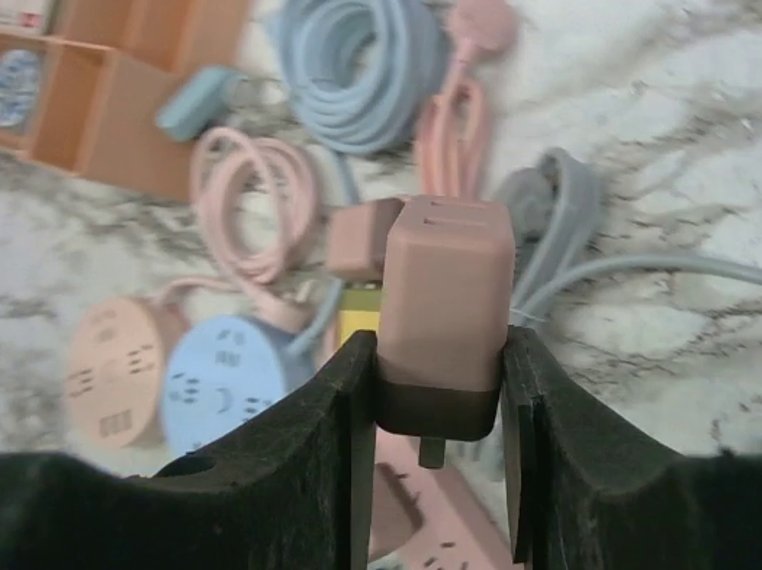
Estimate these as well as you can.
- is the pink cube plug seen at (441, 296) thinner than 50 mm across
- yep
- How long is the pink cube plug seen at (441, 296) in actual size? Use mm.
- 51 mm
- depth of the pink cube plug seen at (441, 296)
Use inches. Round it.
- 5 in
